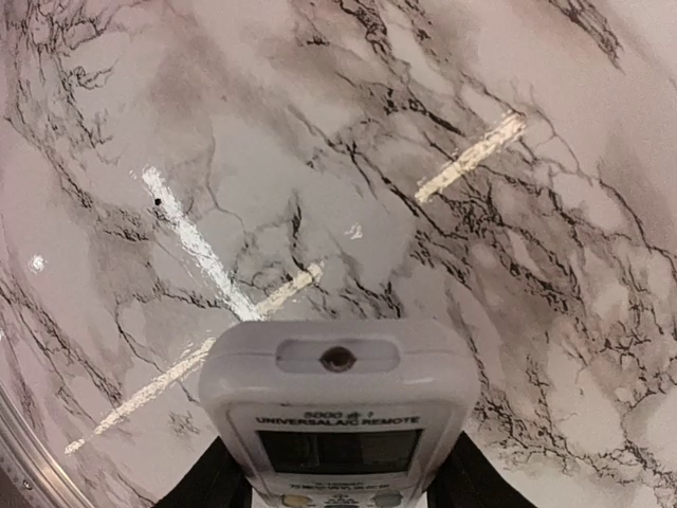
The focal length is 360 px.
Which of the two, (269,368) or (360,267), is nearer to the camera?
(269,368)

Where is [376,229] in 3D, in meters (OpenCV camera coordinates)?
(0.015, -0.007, 0.119)

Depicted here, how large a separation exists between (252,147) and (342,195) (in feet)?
0.117

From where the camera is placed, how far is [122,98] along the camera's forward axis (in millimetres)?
127

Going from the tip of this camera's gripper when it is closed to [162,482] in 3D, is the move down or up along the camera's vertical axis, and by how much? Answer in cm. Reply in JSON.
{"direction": "down", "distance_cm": 7.4}

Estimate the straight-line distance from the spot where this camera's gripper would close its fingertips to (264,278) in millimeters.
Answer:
59

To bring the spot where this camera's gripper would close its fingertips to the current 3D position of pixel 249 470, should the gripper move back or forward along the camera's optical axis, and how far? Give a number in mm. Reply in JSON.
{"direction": "back", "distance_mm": 25}

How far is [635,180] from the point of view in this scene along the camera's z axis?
0.329 feet

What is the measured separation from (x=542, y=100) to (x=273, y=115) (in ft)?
0.307

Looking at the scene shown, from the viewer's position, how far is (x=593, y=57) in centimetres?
9.6

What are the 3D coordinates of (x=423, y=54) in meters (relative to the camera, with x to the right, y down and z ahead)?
(0.031, -0.066, 0.108)

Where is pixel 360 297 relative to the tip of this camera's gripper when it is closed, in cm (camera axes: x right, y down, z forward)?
(0.8, -3.5, 3.0)

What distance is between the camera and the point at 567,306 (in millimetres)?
112

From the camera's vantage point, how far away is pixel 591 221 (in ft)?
0.348

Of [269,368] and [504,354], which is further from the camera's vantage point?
[504,354]

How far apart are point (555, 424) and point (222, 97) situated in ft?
0.600

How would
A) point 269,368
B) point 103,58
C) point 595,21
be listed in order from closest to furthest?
point 269,368 → point 595,21 → point 103,58

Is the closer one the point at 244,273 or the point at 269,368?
the point at 269,368

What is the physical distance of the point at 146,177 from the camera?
13.0cm

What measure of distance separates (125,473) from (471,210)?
0.223m

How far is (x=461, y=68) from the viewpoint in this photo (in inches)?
4.18

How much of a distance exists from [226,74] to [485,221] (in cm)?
10.4

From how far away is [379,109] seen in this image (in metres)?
0.113

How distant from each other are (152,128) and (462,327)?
0.138m

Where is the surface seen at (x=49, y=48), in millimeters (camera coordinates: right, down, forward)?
(-147, -106, 130)

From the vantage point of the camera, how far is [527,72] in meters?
0.102

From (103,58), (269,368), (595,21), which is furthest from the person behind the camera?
(103,58)
